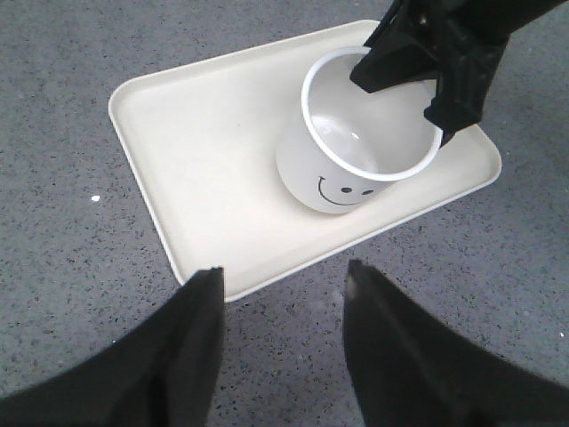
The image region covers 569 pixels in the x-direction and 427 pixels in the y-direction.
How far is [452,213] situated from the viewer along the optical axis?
0.375 meters

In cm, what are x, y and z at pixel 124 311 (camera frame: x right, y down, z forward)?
(-11.0, 8.0, 29.9)

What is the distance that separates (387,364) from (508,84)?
18.08 inches

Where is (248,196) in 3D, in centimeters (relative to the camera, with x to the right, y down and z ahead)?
(-3.0, 0.2, 35.5)

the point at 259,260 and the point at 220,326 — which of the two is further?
the point at 259,260

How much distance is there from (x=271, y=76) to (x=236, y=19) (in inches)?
3.52

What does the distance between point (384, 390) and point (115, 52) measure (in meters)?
0.413

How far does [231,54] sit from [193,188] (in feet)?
0.474

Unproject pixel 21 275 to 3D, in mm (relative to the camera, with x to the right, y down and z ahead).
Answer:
(-181, 56, 303)

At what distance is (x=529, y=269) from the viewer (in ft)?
1.174

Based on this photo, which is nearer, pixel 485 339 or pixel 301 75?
pixel 485 339

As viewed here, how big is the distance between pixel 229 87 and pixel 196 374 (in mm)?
350

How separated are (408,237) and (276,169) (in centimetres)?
12.3

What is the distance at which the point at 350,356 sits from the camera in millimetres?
114

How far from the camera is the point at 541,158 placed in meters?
0.420

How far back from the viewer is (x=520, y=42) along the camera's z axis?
50.5cm

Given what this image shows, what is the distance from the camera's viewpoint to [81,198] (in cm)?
33.7

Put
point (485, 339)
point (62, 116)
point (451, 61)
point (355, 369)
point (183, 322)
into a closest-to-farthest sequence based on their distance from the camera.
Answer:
point (183, 322) < point (355, 369) < point (451, 61) < point (485, 339) < point (62, 116)

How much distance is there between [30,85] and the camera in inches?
15.13

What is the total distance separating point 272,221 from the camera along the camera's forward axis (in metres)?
0.346

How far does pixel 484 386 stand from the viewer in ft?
0.212

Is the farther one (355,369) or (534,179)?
(534,179)

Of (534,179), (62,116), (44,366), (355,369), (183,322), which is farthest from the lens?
(534,179)
